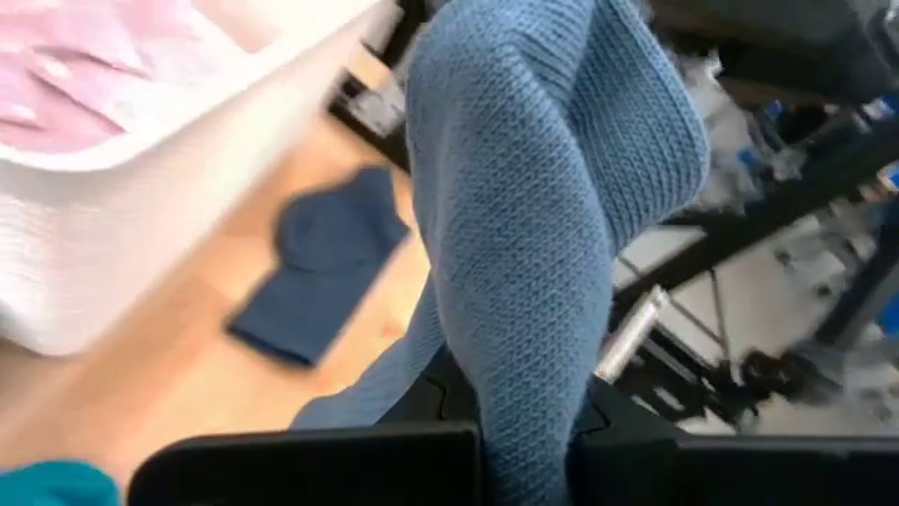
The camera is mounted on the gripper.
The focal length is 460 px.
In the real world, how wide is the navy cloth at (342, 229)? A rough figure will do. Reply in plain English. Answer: Side to side, the width of the navy cloth at (342, 229) is about 4 inches.
